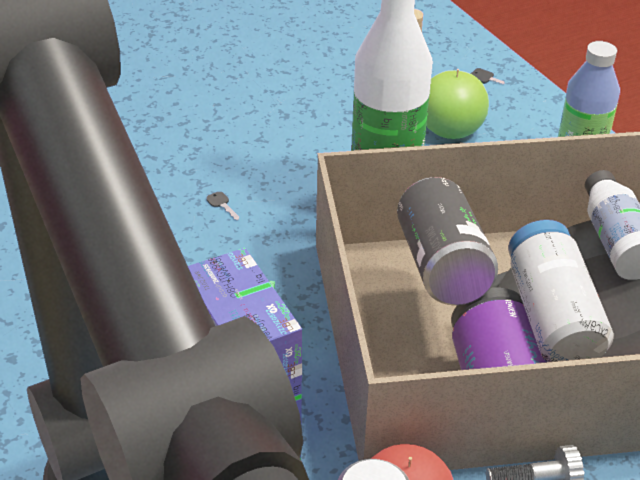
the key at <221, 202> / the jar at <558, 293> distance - 42.7 centimetres
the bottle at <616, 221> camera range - 101.1 centimetres
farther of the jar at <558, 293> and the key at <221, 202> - the key
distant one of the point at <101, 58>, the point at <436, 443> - the point at <436, 443>
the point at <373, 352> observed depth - 102.1 centimetres
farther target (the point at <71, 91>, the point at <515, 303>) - the point at <515, 303>
